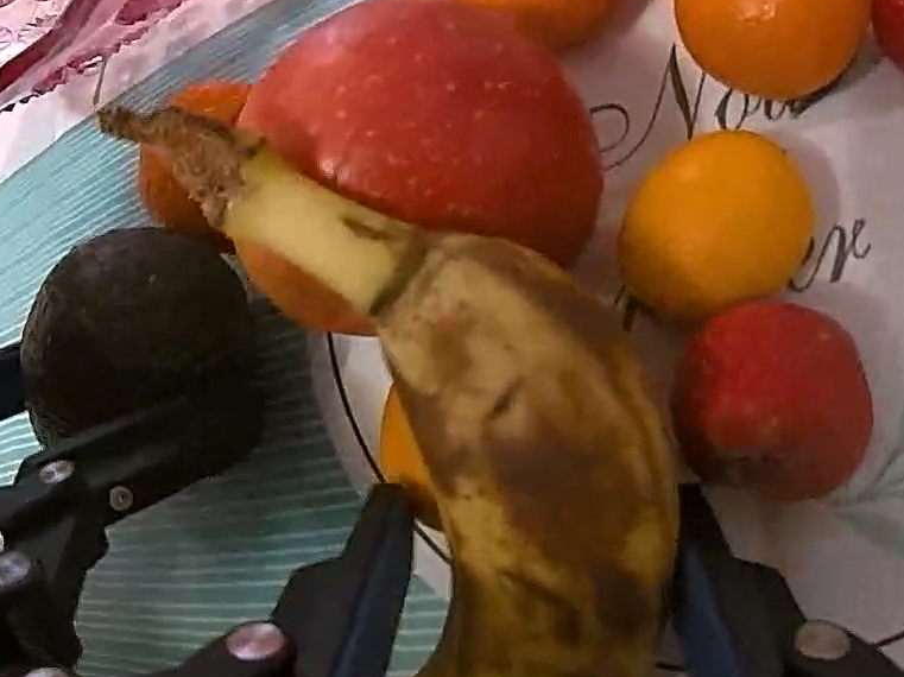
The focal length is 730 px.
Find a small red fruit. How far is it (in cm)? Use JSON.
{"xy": [772, 409], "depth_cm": 10.5}
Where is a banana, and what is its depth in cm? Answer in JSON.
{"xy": [535, 419], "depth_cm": 9.0}
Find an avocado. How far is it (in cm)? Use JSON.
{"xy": [139, 317], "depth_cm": 13.7}
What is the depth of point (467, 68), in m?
0.106
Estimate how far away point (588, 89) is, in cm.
16.3
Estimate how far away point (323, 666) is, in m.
0.074
